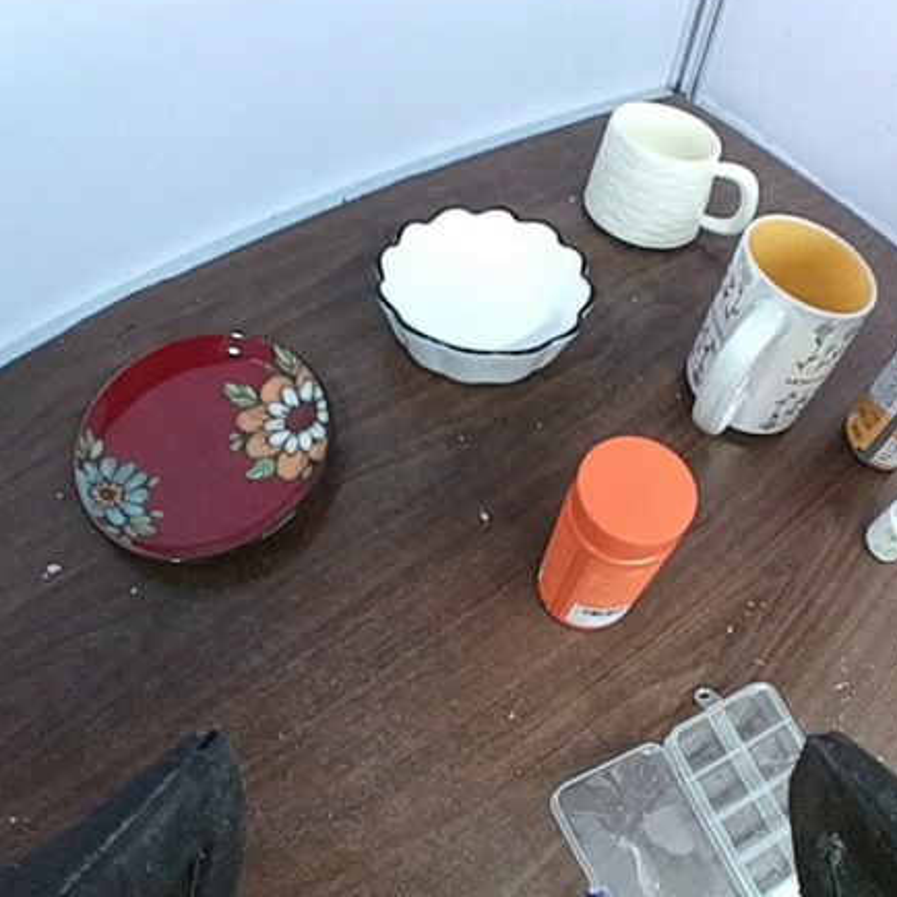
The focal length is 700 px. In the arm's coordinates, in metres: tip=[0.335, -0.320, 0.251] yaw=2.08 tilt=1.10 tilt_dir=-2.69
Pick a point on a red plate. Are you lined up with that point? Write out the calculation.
Red plate: pixel (201, 443)
Spot straight below the gripper: (460, 854)
Gap right in the image ≈ -0.164 m
Gap up in the image ≈ 0.209 m
Image right, in the arm's axes = (cos(yaw), sin(yaw)) = (cos(2.08), sin(2.08)) = (-0.487, 0.873)
Image up, in the arm's axes = (-sin(yaw), cos(yaw)) = (-0.873, -0.487)
Move = gap right * image right + gap up * image up = -0.164 * (-0.487, 0.873) + 0.209 * (-0.873, -0.487) = (-0.103, -0.245) m
New position = tip + move = (0.335, -0.320) + (-0.103, -0.245) = (0.232, -0.565) m
Distance to move = sqrt((-0.103)^2 + (-0.245)^2) = 0.266 m
Lined up (within 0.02 m)? 0.266 >= 0.02, so no
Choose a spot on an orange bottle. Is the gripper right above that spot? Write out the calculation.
Orange bottle: pixel (629, 509)
Spot straight below the gripper: (460, 854)
Gap right in the image ≈ 0.058 m
Gap up in the image ≈ 0.129 m
Image right, in the arm's axes = (cos(yaw), sin(yaw)) = (cos(2.08), sin(2.08)) = (-0.487, 0.873)
Image up, in the arm's axes = (-sin(yaw), cos(yaw)) = (-0.873, -0.487)
Move = gap right * image right + gap up * image up = 0.058 * (-0.487, 0.873) + 0.129 * (-0.873, -0.487) = (-0.141, -0.012) m
New position = tip + move = (0.335, -0.320) + (-0.141, -0.012) = (0.194, -0.332) m
Distance to move = sqrt((-0.141)^2 + (-0.012)^2) = 0.142 m
Lined up (within 0.02 m)? 0.142 >= 0.02, so no
